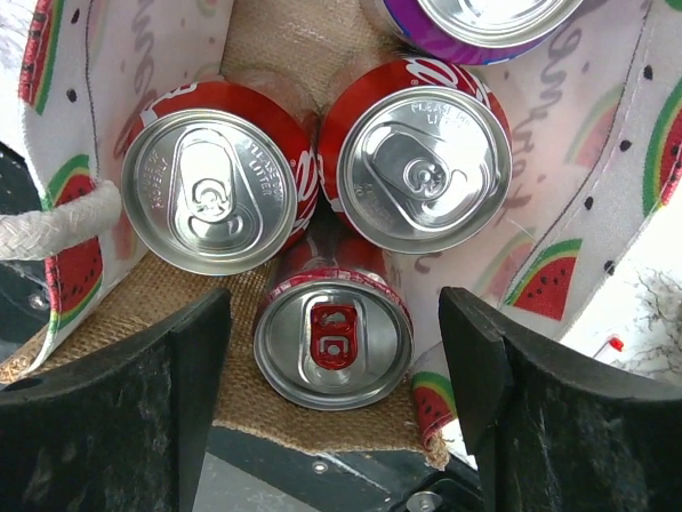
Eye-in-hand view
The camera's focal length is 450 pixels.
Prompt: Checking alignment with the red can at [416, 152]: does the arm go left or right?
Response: Right.

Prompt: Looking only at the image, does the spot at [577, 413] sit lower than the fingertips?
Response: Yes.

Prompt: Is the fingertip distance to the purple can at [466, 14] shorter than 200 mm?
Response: Yes.

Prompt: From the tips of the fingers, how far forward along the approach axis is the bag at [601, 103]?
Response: About 31 mm.

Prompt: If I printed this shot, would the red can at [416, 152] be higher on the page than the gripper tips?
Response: Yes.

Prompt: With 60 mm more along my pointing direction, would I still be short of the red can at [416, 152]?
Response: No.

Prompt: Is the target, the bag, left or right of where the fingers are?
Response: Right.

